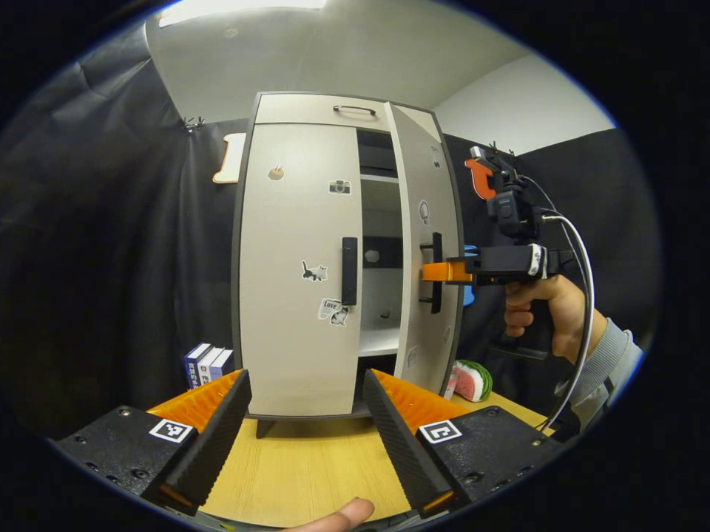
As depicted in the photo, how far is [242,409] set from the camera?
106 mm

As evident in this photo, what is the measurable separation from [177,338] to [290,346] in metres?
0.65

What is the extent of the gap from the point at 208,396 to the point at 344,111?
2.201 ft

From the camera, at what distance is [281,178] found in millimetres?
442

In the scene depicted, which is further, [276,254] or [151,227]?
[151,227]

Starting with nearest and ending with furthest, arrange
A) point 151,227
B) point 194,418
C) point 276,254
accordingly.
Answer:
1. point 194,418
2. point 276,254
3. point 151,227

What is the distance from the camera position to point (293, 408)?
0.45 m

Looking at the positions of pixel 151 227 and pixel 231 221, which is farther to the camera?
pixel 231 221

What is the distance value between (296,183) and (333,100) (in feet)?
1.07

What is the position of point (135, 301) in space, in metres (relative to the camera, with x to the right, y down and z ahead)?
(-0.678, 0.130, 0.497)

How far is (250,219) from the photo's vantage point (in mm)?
422

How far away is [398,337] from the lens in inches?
24.96

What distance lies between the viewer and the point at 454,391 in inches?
28.36

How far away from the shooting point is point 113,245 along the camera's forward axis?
0.38m

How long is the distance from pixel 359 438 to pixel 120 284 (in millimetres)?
872

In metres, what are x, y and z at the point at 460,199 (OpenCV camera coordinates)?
(0.501, -0.340, 0.986)

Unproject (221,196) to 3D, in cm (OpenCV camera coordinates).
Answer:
(-52.8, -33.1, 80.9)

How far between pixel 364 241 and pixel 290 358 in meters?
0.50

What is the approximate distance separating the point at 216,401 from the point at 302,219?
0.41m

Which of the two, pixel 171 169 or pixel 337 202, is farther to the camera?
pixel 171 169

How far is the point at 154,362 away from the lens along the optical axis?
53.9 centimetres

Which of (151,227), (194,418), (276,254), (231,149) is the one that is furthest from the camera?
(231,149)

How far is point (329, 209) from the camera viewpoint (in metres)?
0.47
